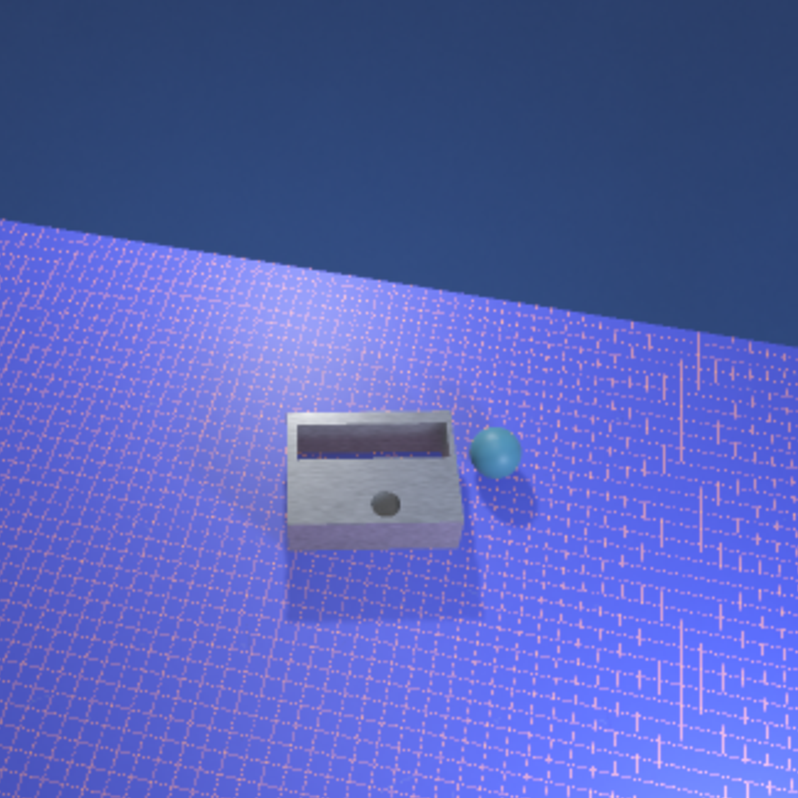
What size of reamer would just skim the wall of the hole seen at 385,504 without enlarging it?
31 mm

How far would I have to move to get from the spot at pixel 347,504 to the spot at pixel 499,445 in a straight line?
181 mm

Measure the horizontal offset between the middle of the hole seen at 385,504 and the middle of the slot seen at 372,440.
78 mm

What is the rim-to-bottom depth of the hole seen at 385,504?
47 mm

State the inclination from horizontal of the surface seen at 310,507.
0°

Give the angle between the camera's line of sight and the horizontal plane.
55°

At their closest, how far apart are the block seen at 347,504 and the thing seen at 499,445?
20 mm

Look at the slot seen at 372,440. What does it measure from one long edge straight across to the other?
44 mm

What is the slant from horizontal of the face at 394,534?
88°

